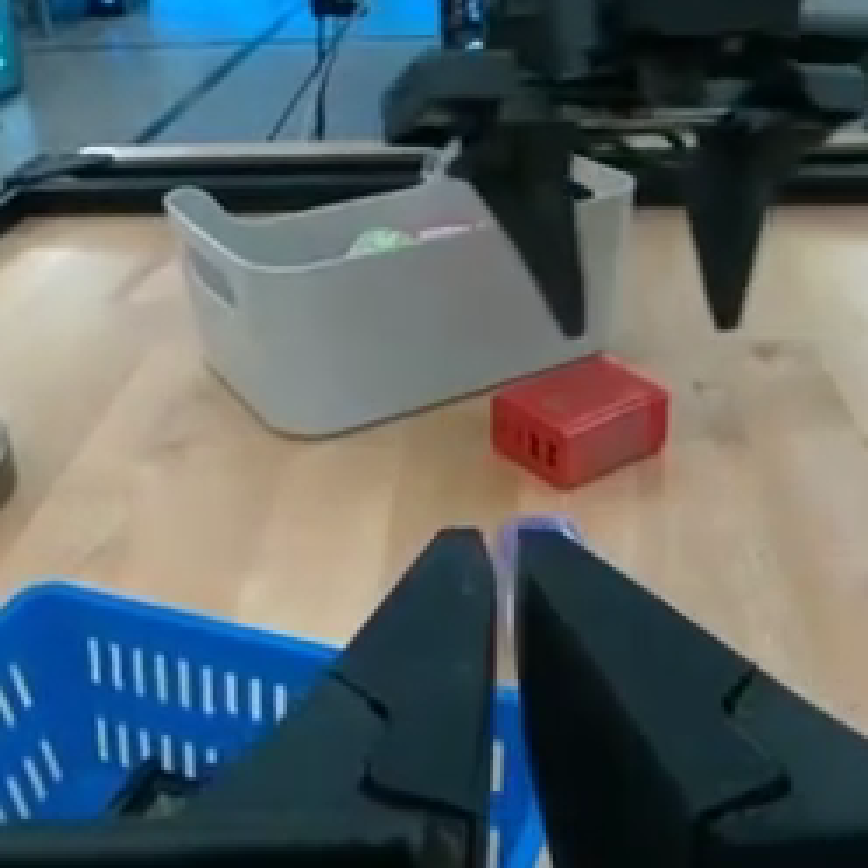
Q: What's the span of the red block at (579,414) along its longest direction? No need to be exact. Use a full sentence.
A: The true length of the red block at (579,414), not its pixel size, is 79 mm.
